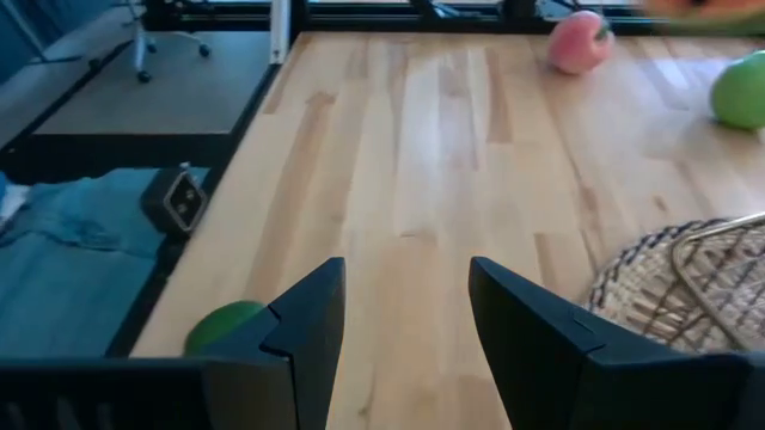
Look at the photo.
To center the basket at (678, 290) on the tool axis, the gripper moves 225 mm to the right and 108 mm down.
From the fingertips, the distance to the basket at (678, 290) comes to 301 mm.
